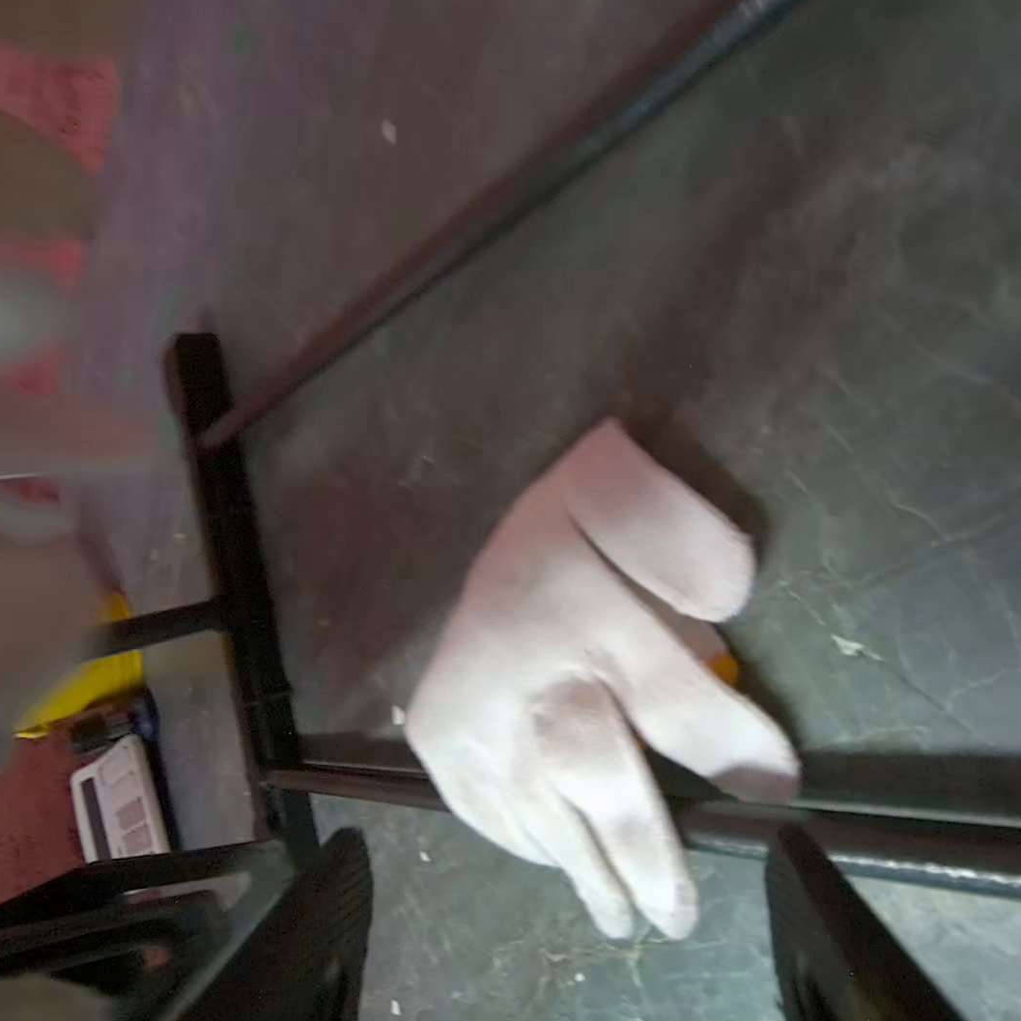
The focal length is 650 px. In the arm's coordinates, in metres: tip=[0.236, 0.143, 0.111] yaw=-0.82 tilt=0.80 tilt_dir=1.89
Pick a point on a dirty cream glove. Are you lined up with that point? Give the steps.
Dirty cream glove: at (559, 672)
Going straight down, the gripper lands at: (836, 660)
Error right in the image ≈ -0.075 m
Error up in the image ≈ -0.017 m
Image right, in the arm's axes = (cos(yaw), sin(yaw)) = (cos(-0.82), sin(-0.82)) = (0.682, -0.731)
Image up, in the arm's axes = (-sin(yaw), cos(yaw)) = (0.731, 0.682)
Move = error right * image right + error up * image up = -0.075 * (0.682, -0.731) + (-0.017) * (0.731, 0.682) = (-0.064, 0.043) m
New position = tip + move = (0.236, 0.143) + (-0.064, 0.043) = (0.172, 0.186) m
Length of the move = sqrt((-0.064)^2 + 0.043^2) = 0.077 m
Lined up (within 0.02 m)? 0.077 >= 0.02, so no
